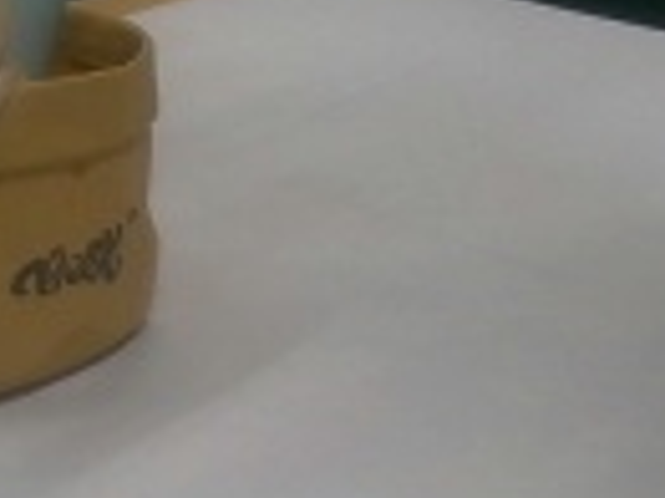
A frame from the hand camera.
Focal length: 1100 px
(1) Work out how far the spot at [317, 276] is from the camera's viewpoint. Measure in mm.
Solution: Around 335mm
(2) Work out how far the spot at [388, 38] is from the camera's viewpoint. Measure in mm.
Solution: Around 564mm
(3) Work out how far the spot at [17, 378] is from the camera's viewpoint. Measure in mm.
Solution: Around 255mm
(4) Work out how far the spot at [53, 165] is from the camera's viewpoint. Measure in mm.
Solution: Around 241mm
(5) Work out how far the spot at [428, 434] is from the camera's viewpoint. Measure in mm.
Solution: Around 268mm
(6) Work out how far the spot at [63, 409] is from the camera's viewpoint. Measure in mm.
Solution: Around 260mm
